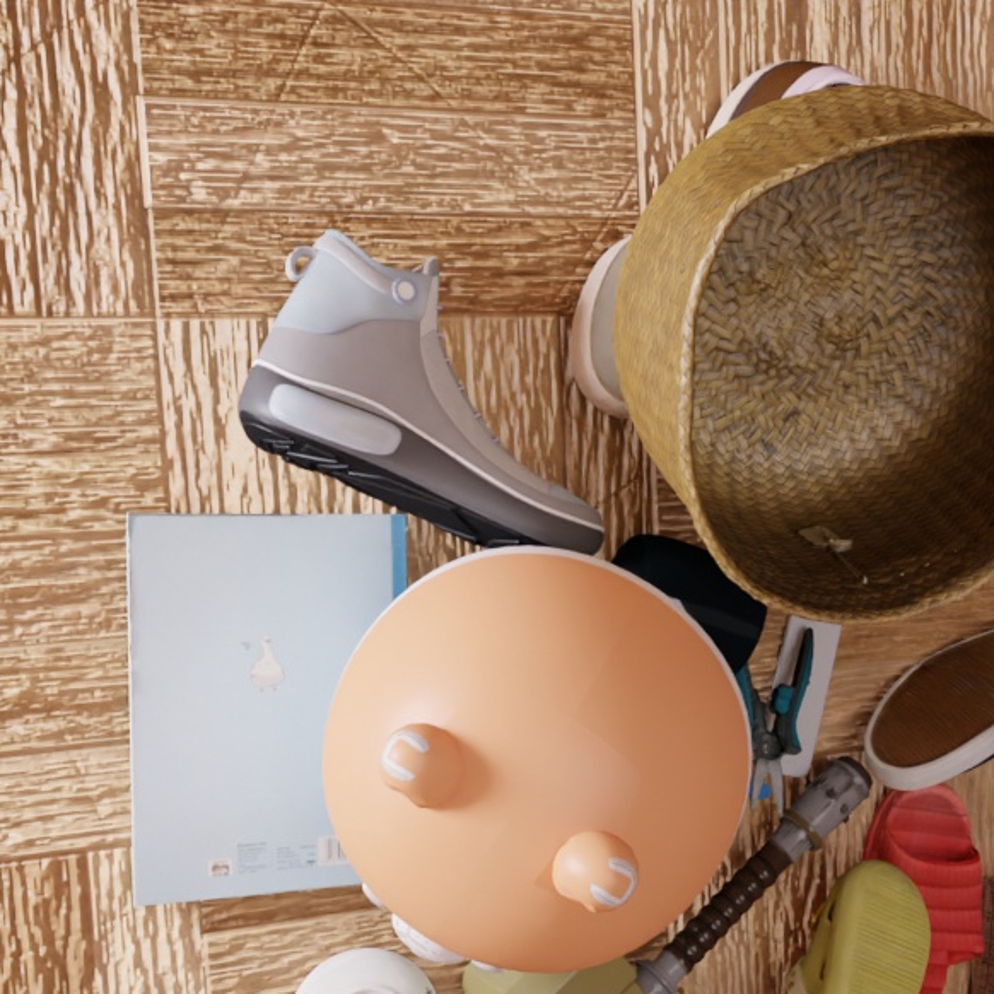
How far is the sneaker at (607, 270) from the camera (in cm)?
107.2
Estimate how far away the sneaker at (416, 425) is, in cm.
102.5
